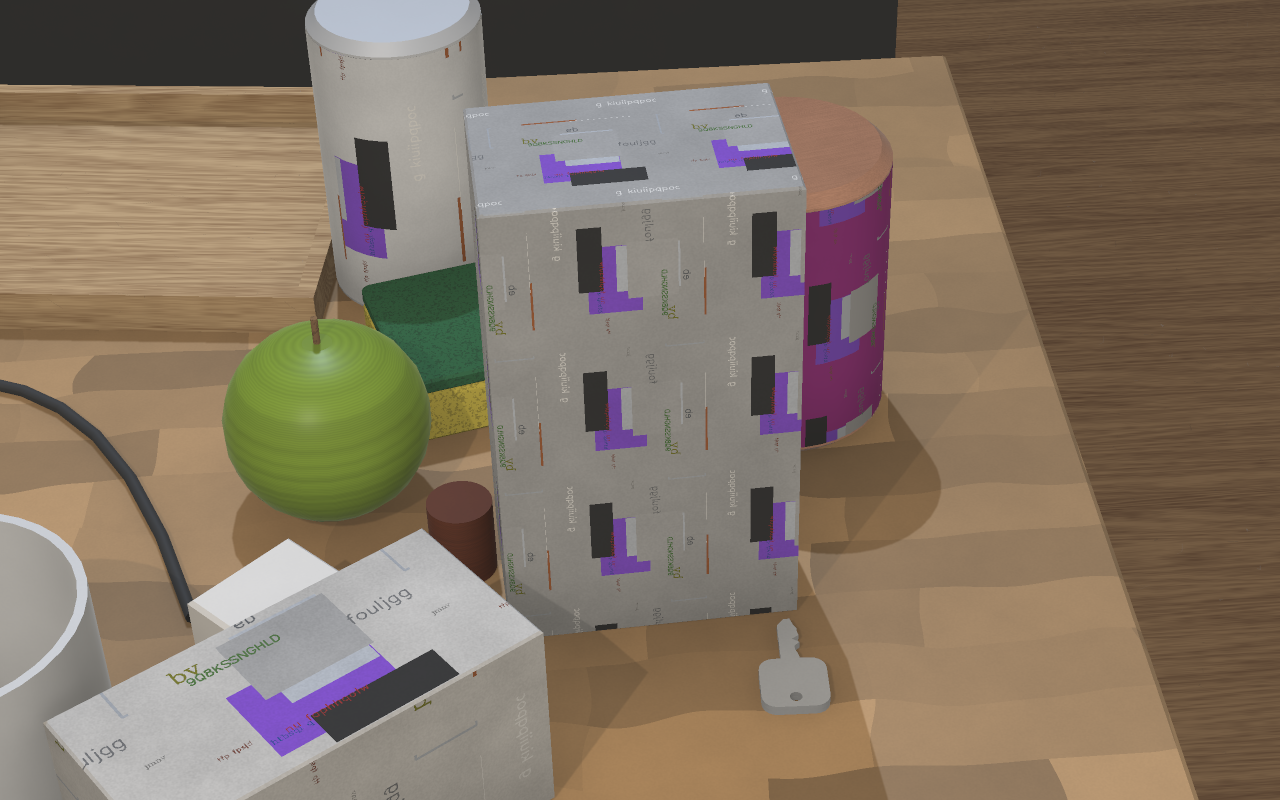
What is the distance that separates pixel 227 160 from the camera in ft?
3.27

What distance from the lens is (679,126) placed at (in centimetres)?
69.0

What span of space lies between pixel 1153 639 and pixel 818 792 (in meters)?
1.46

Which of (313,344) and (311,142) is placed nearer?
(313,344)

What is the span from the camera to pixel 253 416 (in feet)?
2.52

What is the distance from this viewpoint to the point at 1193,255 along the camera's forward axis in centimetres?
259.9

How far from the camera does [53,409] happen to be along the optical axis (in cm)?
85.6

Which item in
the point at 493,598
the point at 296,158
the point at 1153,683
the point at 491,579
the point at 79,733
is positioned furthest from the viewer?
the point at 296,158

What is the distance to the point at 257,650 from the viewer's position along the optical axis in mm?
650

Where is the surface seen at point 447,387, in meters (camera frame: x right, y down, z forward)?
(-0.070, -0.005, 0.826)

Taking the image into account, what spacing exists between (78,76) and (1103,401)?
1385 millimetres

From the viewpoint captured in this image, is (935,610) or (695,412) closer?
(695,412)

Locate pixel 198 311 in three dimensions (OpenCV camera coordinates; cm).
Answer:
(-17.3, -3.5, 89.3)

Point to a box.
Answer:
(642, 353)

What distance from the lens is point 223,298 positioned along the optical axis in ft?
2.92

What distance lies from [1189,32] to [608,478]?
2475 millimetres

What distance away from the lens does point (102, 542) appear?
0.80 m

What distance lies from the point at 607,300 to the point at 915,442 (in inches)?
7.72

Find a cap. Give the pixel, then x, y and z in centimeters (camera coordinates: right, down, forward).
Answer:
(464,524), at (-5.8, 4.1, 75.8)
